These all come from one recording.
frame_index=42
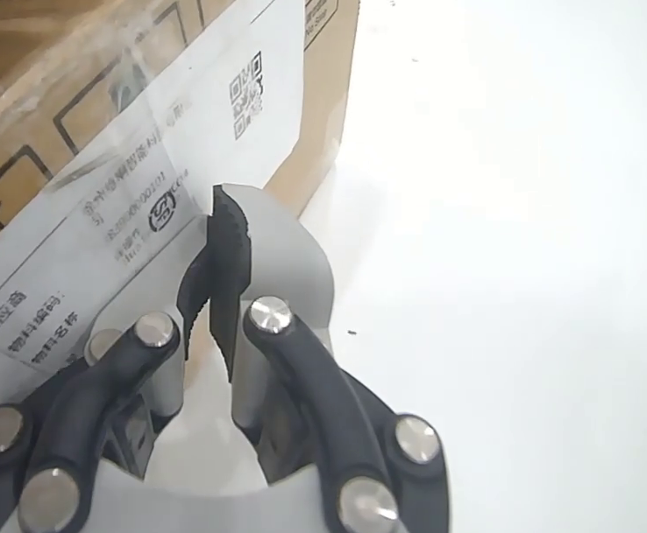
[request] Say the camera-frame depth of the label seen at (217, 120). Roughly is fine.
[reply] 102 millimetres.
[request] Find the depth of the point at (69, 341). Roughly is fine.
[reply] 85 millimetres.
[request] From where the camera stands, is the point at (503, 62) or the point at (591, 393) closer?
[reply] The point at (591, 393).
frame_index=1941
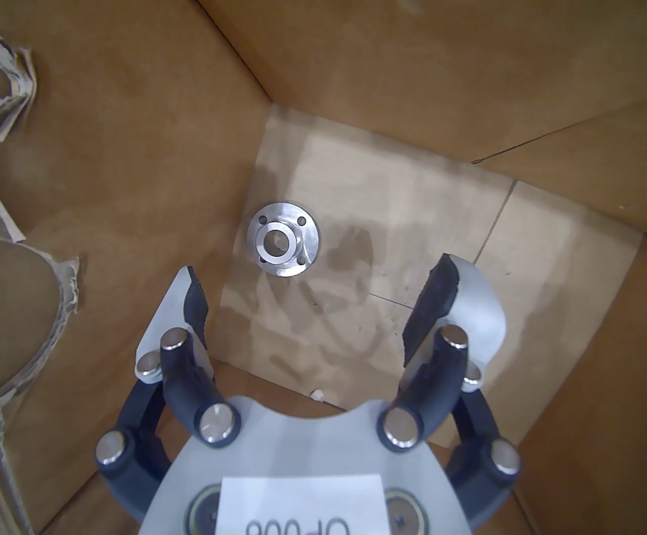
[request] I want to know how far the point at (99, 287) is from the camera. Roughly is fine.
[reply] 88 millimetres.
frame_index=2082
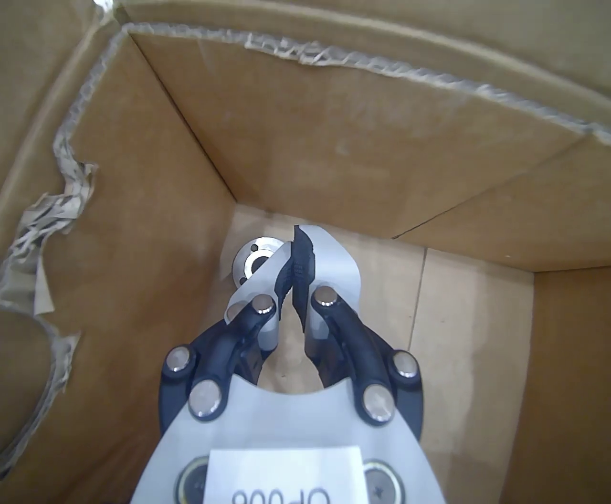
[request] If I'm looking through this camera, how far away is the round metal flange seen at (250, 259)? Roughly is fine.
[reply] 200 millimetres.
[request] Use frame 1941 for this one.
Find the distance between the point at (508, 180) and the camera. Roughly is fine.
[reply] 156 millimetres.
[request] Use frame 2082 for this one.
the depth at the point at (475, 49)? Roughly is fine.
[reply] 63 millimetres.
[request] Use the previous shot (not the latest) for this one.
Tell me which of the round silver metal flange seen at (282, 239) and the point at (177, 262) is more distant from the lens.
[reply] The round silver metal flange seen at (282, 239).
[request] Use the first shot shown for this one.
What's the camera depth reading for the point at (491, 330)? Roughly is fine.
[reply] 209 millimetres.
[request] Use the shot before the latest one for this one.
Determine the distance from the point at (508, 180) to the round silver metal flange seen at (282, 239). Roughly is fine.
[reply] 166 millimetres.
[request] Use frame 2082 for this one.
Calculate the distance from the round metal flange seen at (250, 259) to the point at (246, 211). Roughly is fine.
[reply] 47 millimetres.
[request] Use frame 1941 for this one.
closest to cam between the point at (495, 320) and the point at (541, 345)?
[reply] The point at (495, 320).
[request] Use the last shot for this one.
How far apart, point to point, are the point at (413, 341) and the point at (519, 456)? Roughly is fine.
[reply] 144 millimetres.
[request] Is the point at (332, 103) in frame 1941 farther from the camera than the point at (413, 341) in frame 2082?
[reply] No.
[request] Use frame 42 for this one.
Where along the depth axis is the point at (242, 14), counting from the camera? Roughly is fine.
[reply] 92 millimetres.
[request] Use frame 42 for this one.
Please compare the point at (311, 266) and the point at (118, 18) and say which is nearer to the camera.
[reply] The point at (118, 18).
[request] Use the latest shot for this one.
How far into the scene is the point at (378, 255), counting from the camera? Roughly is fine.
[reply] 206 millimetres.
